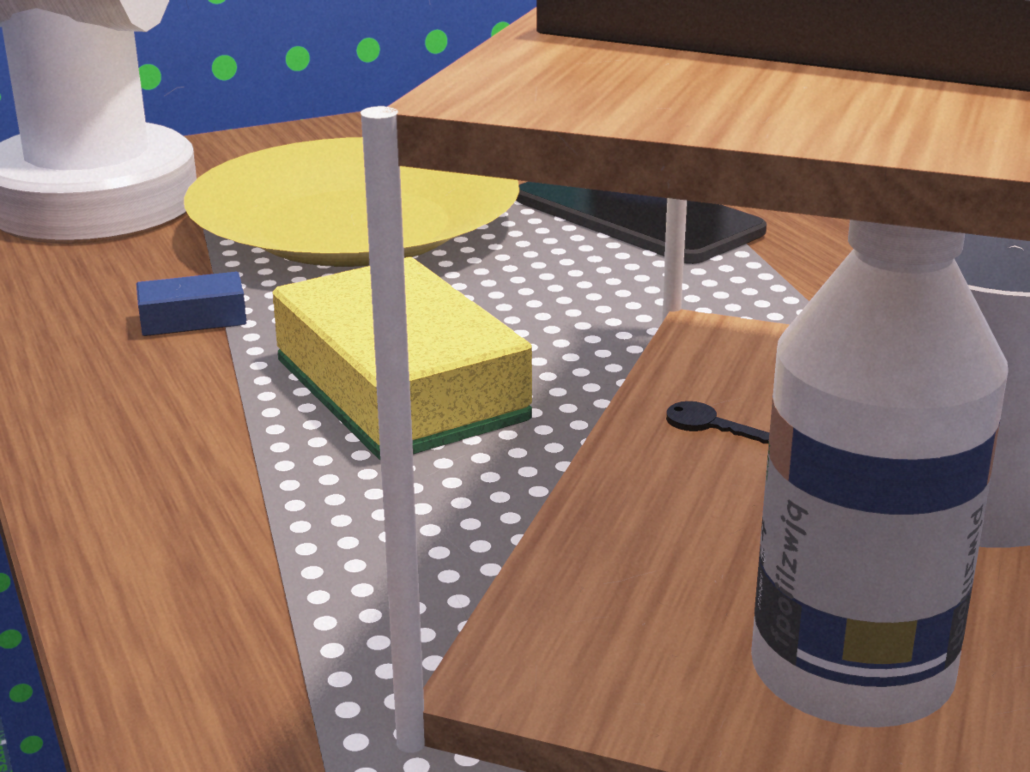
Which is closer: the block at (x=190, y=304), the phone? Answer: The block
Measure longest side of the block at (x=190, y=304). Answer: 4.9 cm
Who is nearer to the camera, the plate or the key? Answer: The key
